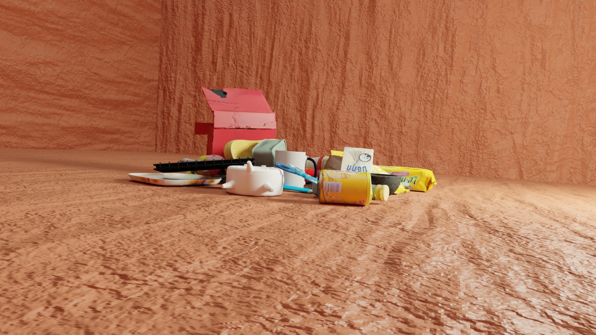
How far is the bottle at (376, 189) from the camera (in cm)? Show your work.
Edge pixels: (312, 187), (389, 193)
Actual size ≈ 16.8 cm
Apparent size = √((389 - 312)² + (193 - 187)²) = 77 px
Focal length ≈ 430 px
Depth = focal length × actual size / apparent size = 430 × 16.8 / 77 = 93.8 cm
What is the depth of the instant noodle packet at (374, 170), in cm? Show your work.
Edge pixels: (338, 150), (407, 191)
Actual size ≈ 23.3 cm
Apparent size = √((407 - 338)² + (191 - 150)²) = 80 px
Depth = focal length × actual size / apparent size = 430 × 23.3 / 80 = 125.2 cm
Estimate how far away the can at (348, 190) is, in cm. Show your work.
Edge pixels: (318, 185), (371, 188)
Actual size ≈ 10.6 cm
Apparent size = √((371 - 318)² + (188 - 185)²) = 53 px
Depth = focal length × actual size / apparent size = 430 × 10.6 / 53 = 86.0 cm
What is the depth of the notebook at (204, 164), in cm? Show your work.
Edge pixels: (154, 168), (253, 162)
Actual size ≈ 24.4 cm
Apparent size = √((253 - 154)² + (168 - 162)²) = 99 px
Depth = focal length × actual size / apparent size = 430 × 24.4 / 99 = 106.0 cm
